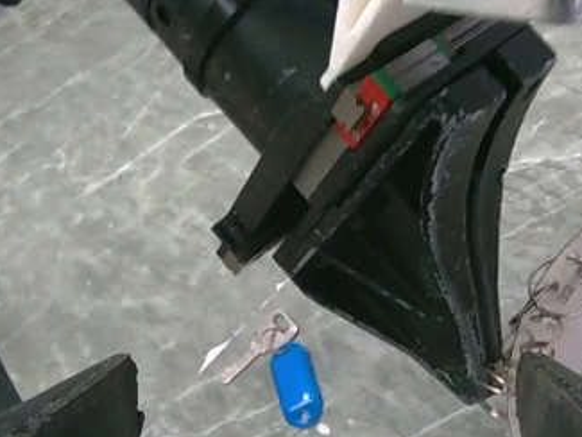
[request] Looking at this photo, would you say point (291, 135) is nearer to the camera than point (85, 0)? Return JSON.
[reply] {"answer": true}
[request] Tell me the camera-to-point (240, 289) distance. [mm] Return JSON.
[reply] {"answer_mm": 422}
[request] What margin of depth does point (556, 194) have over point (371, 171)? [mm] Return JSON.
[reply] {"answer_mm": 173}
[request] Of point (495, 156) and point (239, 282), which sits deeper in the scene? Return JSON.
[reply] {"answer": "point (239, 282)"}
